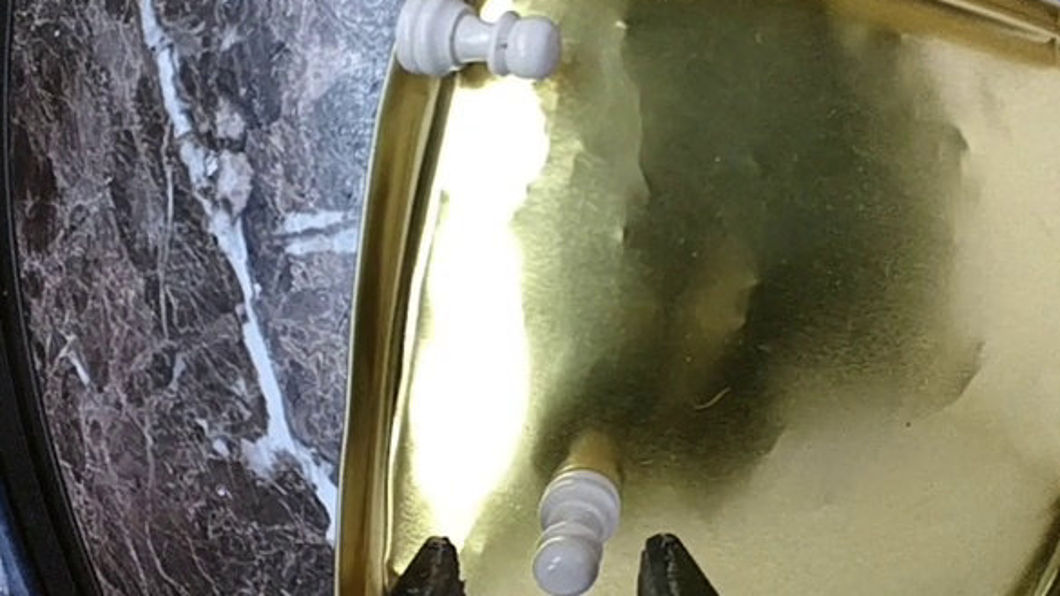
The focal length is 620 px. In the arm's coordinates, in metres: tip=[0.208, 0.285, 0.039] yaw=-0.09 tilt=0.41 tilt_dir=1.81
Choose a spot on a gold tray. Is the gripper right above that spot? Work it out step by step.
Gold tray: at (801, 240)
Spot straight below the gripper: (551, 563)
Offset right in the picture ~ 0.043 m
Offset up in the picture ~ 0.052 m
Picture right, in the arm's axes = (cos(yaw), sin(yaw)) = (cos(-0.09), sin(-0.09)) = (0.996, -0.090)
Picture up, in the arm's axes = (-sin(yaw), cos(yaw)) = (0.090, 0.996)
Move = offset right * picture right + offset up * picture up = 0.043 * (0.996, -0.090) + 0.052 * (0.090, 0.996) = (0.048, 0.048) m
New position = tip + move = (0.208, 0.285) + (0.048, 0.048) = (0.256, 0.333) m
Distance to move = sqrt(0.048**2 + 0.048**2) = 0.068 m
Lined up (within 0.02 m)? 0.068 >= 0.02, so no
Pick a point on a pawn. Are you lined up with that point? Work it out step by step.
Pawn: at (443, 35)
Spot straight below the gripper: (551, 563)
Offset right in the picture ~ -0.020 m
Offset up in the picture ~ 0.088 m
Picture right, in the arm's axes = (cos(yaw), sin(yaw)) = (cos(-0.09), sin(-0.09)) = (0.996, -0.090)
Picture up, in the arm's axes = (-sin(yaw), cos(yaw)) = (0.090, 0.996)
Move = offset right * picture right + offset up * picture up = -0.020 * (0.996, -0.090) + 0.088 * (0.090, 0.996) = (-0.012, 0.089) m
New position = tip + move = (0.208, 0.285) + (-0.012, 0.089) = (0.196, 0.374) m
Distance to move = sqrt((-0.012)**2 + 0.089**2) = 0.090 m
Lined up (within 0.02 m)? 0.090 >= 0.02, so no
